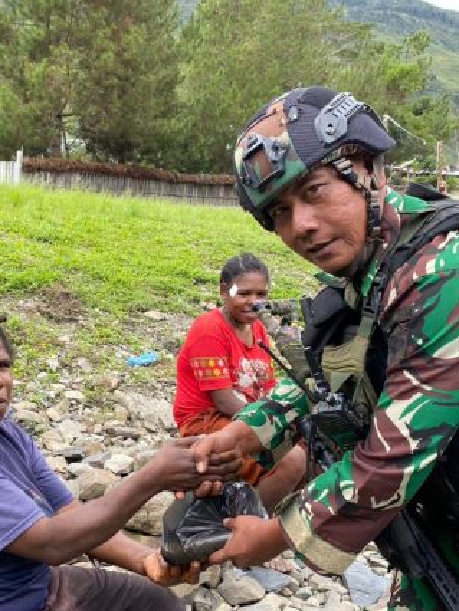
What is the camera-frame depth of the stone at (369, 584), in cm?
408.2
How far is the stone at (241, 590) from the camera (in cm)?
379.1
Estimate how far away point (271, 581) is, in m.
4.031
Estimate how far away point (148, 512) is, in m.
3.967
